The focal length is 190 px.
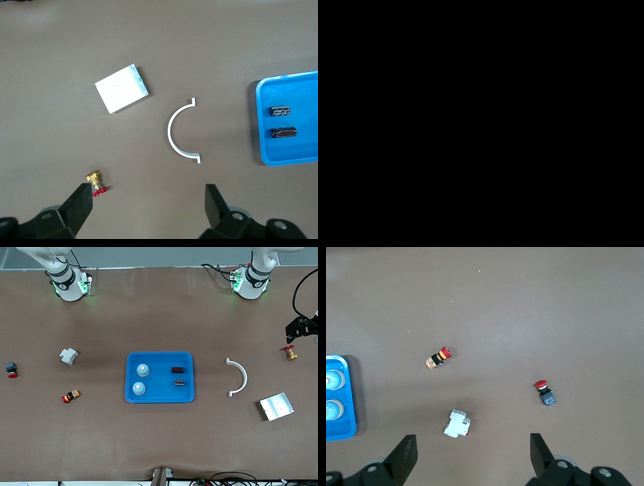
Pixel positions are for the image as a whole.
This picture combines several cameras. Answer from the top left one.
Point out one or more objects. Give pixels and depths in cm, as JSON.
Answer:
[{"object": "capacitor", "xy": [283, 132], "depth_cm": 56.1}, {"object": "block", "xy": [280, 111], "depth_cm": 55.6}]

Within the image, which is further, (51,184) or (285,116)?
(51,184)

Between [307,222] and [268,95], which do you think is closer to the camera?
[268,95]

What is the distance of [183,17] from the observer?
0.57m

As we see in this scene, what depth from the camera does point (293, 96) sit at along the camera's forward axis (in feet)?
1.89

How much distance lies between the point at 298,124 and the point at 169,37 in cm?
47.5

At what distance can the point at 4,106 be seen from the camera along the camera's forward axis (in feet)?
2.03

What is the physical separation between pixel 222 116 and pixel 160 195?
0.32 m

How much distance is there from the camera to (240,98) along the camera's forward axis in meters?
0.58

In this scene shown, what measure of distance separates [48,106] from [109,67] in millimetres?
236

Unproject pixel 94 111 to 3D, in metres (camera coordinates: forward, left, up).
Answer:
(0.609, 0.209, 0.033)

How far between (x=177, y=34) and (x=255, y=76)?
26.4cm

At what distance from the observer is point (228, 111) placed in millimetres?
590

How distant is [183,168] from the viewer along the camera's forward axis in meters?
0.62

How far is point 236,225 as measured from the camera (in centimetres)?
9.8

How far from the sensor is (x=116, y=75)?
55.6 cm

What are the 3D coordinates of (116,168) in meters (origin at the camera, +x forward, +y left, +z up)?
(0.626, 0.142, -0.151)

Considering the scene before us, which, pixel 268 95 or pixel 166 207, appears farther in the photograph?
pixel 166 207
